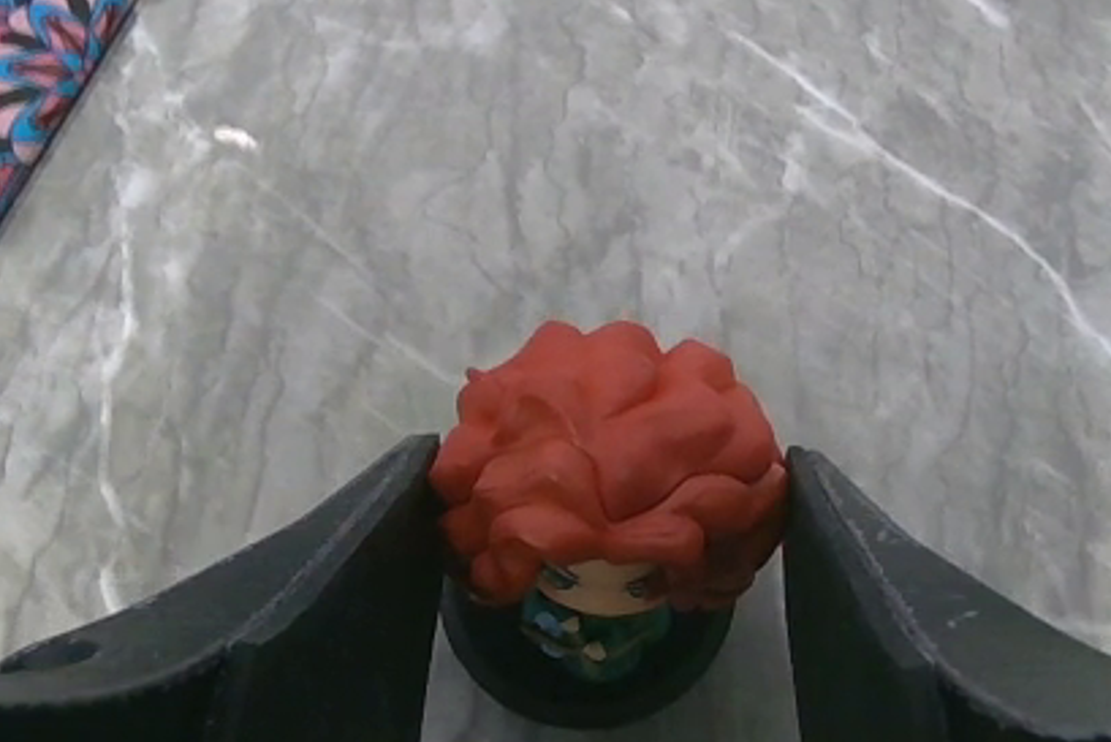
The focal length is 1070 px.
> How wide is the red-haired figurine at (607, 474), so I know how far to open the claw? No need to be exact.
approximately 4 cm
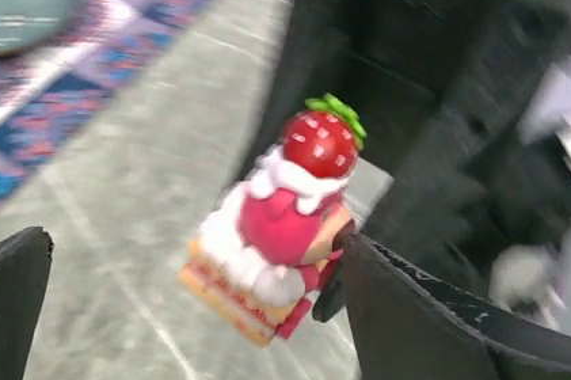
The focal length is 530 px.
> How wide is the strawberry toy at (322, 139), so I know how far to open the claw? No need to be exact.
approximately 2 cm
